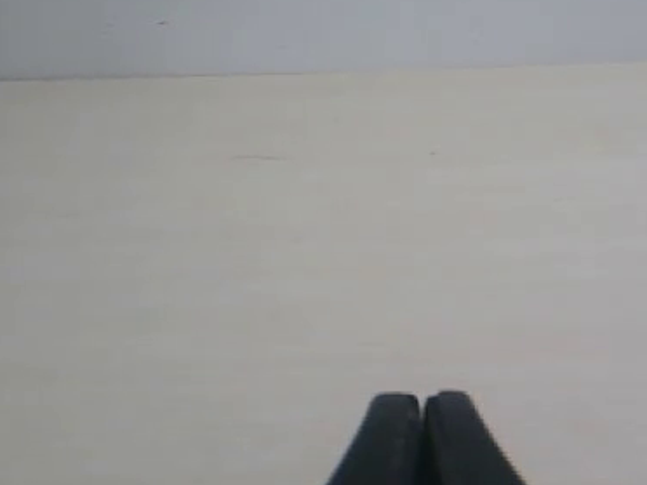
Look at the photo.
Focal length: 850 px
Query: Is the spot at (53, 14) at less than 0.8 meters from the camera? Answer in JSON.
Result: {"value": true}
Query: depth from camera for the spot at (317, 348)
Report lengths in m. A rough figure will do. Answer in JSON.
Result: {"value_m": 0.41}
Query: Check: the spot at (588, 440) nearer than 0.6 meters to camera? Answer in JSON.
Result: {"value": true}
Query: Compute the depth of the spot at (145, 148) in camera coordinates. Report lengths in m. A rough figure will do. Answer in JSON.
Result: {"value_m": 0.58}
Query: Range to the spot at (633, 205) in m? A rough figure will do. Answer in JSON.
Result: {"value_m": 0.49}
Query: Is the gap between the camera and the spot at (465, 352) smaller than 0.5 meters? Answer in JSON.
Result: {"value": true}
